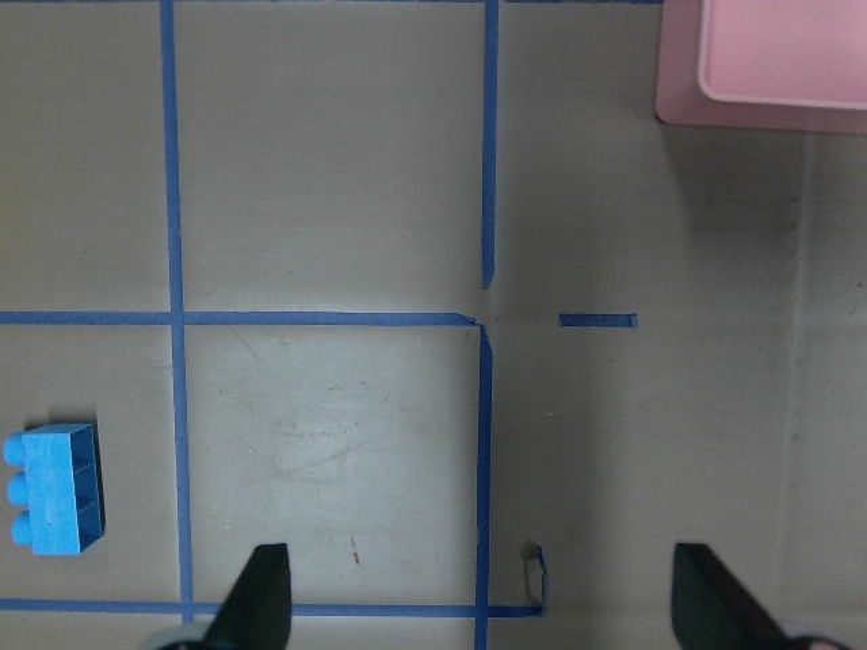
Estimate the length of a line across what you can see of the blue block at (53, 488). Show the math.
True size ≈ 9.8 cm
Opposite edges: (47, 426), (60, 554)
Apparent size = sqrt((60 - 47)^2 + (554 - 426)^2) = 129 px
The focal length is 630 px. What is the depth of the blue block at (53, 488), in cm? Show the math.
Depth = focal length * true size / apparent size = 630 * 9.8 / 129 = 47.9 cm
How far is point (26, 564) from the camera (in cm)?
51.0
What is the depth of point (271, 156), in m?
0.473
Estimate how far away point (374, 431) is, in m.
0.495
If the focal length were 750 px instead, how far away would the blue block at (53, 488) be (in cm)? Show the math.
Depth = focal length * true size / apparent size = 750 * 9.8 / 129 = 57.0 cm
